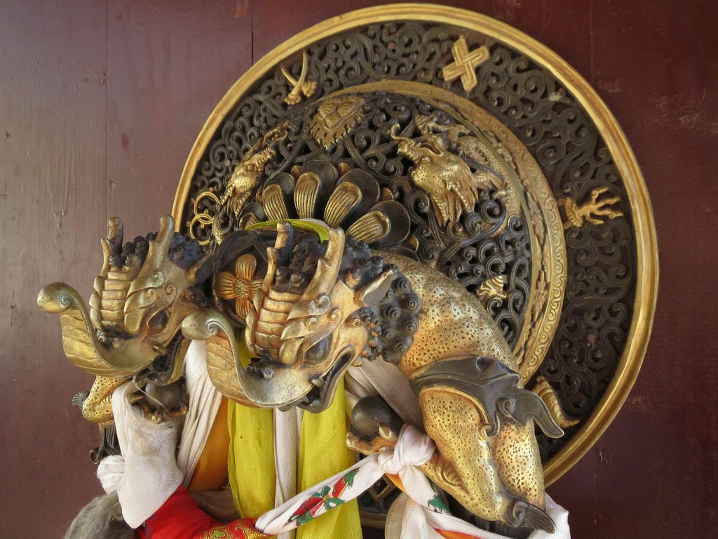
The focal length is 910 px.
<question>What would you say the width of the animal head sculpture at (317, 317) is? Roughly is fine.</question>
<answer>~0.14 m</answer>
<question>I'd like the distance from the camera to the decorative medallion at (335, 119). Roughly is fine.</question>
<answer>~0.95 m</answer>
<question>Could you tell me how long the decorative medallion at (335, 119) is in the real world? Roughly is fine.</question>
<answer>~0.06 m</answer>
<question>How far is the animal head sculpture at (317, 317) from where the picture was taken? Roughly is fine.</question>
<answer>~0.72 m</answer>
